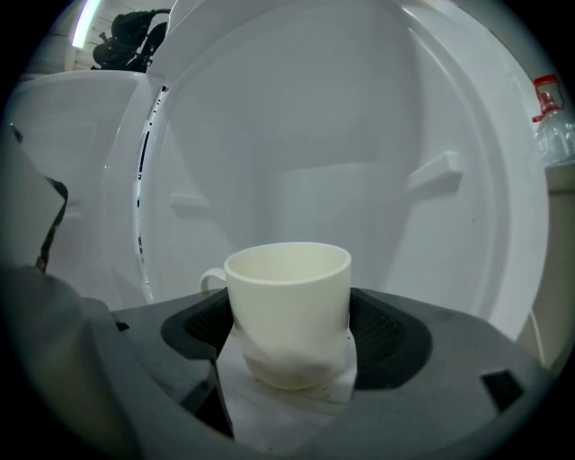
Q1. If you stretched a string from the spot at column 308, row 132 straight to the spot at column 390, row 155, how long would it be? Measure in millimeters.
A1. around 121 mm

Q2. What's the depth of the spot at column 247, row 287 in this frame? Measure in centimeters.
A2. around 5.3 cm

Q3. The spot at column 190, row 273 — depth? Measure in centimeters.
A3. around 13.8 cm

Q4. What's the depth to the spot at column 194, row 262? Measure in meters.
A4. around 0.143 m

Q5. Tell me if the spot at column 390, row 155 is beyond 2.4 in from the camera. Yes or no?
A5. yes

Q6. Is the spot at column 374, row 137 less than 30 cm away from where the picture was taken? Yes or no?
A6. yes

